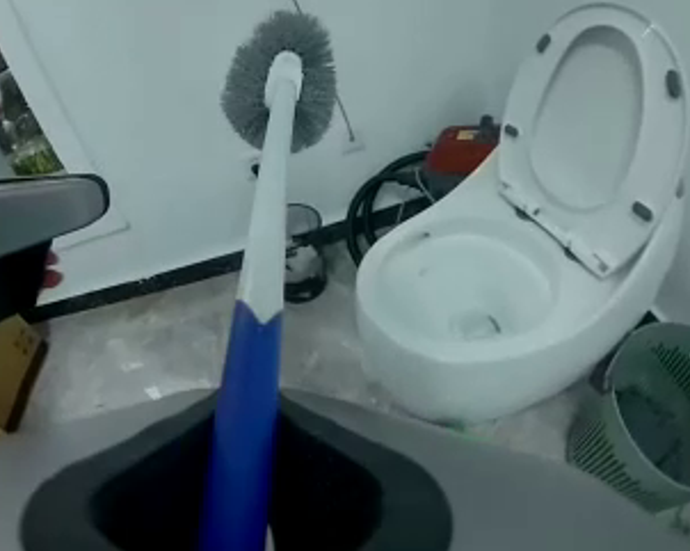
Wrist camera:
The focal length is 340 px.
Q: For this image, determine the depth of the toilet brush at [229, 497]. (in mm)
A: 76 mm
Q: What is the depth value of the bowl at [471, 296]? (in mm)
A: 864 mm
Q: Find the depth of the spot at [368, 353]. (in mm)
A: 711 mm
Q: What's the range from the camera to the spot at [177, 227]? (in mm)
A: 1148 mm
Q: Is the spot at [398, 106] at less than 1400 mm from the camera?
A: Yes
